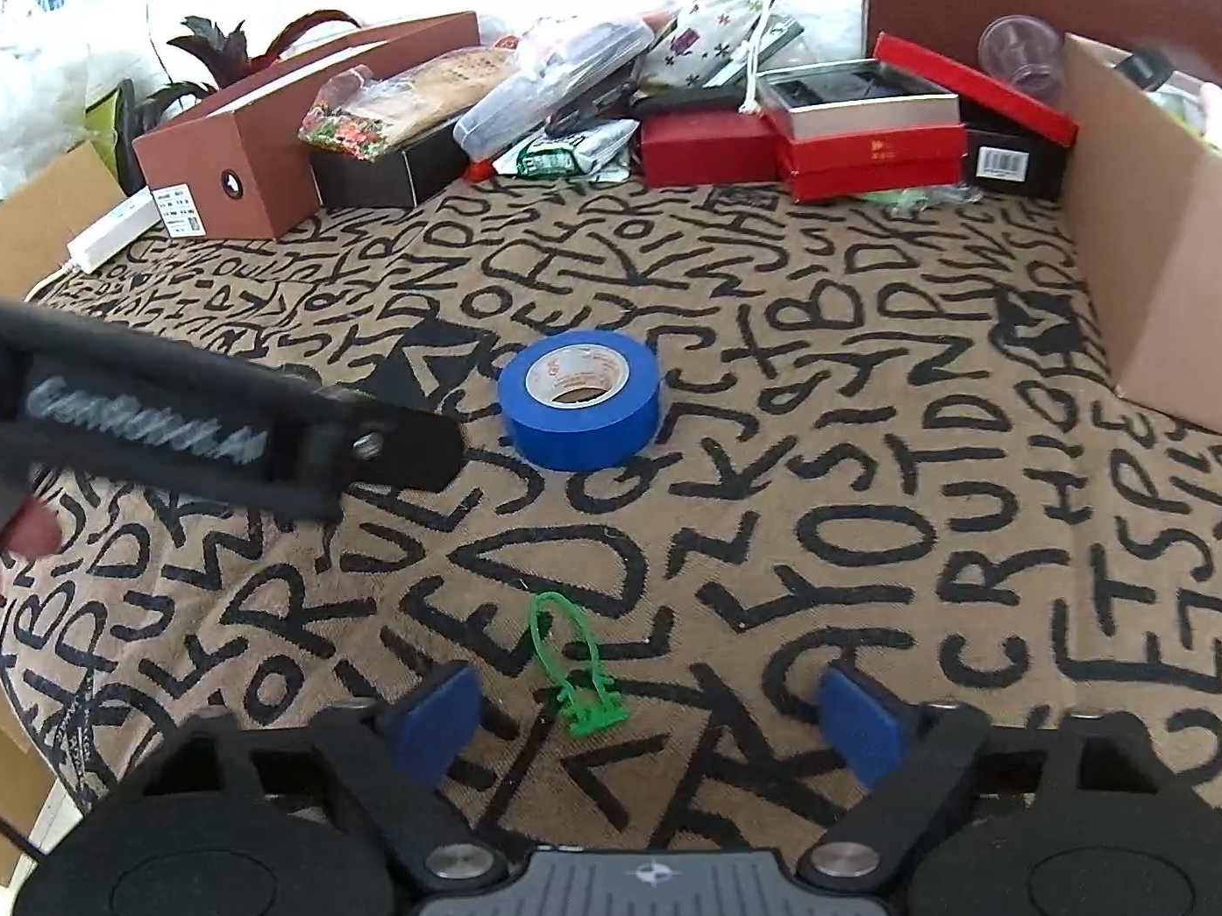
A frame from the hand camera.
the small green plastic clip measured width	0.016 m
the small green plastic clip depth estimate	0.167 m
